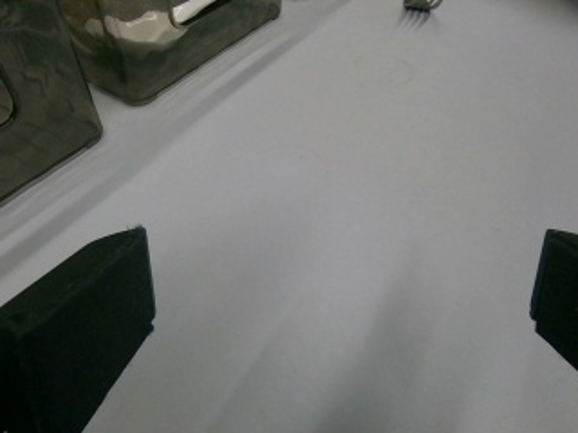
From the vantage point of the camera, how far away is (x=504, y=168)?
0.684 ft

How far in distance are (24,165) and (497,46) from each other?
0.321 meters

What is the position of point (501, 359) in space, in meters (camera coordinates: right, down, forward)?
(0.079, 0.054, 0.142)

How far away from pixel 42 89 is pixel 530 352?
8.71 inches

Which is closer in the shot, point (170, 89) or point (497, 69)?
point (170, 89)

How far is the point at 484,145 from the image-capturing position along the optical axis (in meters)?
0.219

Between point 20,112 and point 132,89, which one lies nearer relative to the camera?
point 20,112

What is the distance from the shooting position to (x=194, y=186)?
187mm

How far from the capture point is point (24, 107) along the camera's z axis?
162mm

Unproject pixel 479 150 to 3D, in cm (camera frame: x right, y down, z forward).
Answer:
(10.8, -3.7, 21.6)

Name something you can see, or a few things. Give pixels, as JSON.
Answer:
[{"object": "fork tines", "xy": [421, 4]}]

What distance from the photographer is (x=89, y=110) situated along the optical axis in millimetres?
189

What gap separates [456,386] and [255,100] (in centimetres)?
17.9

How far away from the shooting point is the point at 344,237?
17.4 cm

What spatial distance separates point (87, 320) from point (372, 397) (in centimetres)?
10.1

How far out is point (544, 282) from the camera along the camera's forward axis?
77 millimetres

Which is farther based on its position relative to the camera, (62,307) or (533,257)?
(533,257)

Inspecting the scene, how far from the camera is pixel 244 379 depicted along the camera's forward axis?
13.4 cm
